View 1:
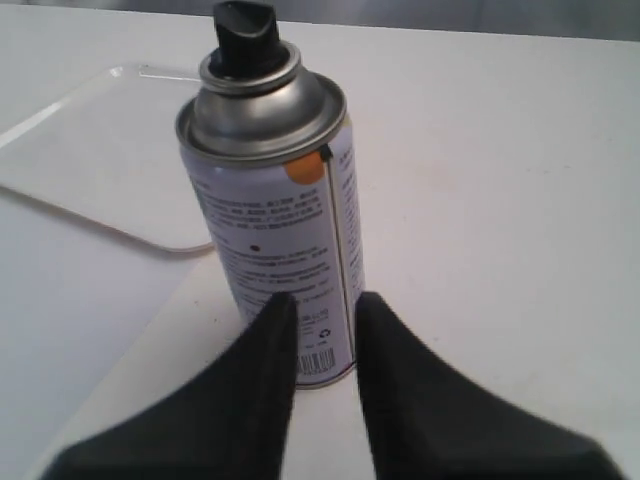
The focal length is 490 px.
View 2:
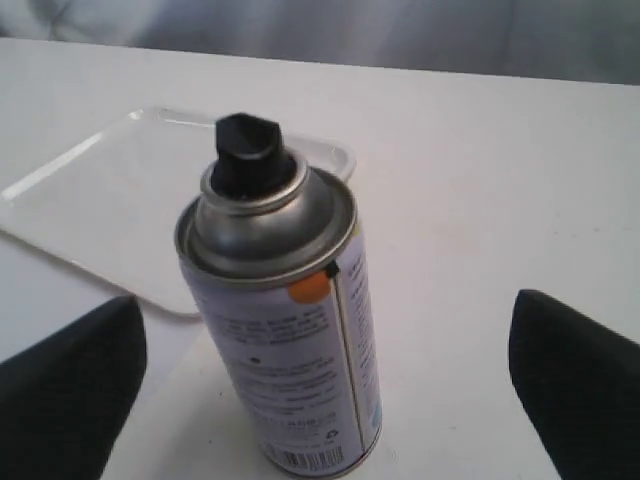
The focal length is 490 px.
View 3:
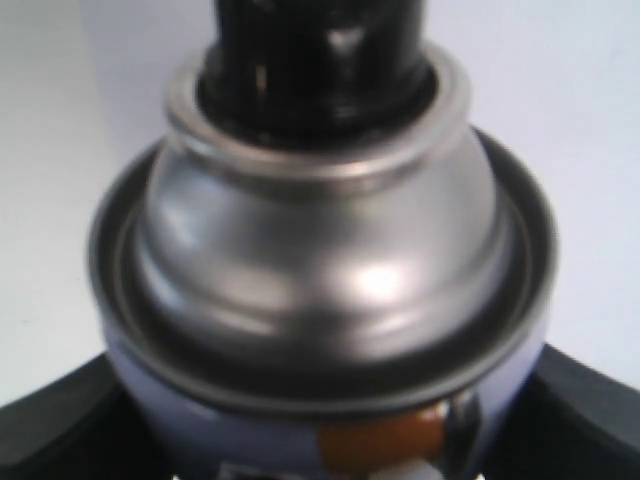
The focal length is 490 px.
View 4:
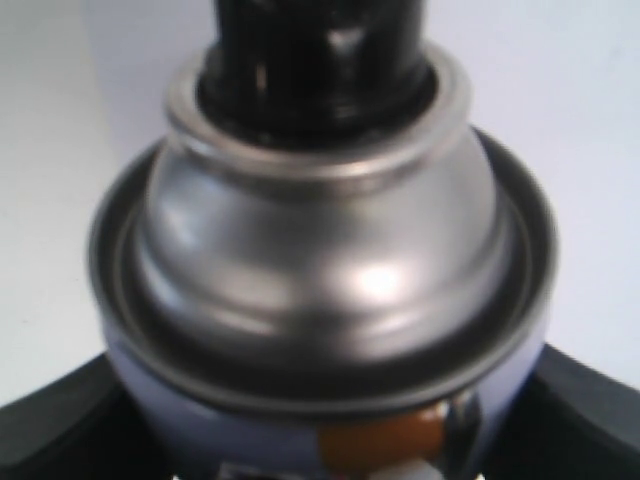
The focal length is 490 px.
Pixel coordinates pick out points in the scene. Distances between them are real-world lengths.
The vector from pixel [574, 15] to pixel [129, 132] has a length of 17 cm.
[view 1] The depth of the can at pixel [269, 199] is 15 cm.
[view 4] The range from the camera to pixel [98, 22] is 18 cm.
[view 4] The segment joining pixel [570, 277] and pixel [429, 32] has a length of 11 cm.
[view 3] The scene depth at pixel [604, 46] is 18 cm.
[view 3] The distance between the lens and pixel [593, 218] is 19 cm.
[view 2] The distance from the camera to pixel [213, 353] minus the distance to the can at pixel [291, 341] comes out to 13 cm.
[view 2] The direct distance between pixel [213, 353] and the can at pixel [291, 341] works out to 15 cm.
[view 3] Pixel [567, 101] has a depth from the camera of 18 cm.
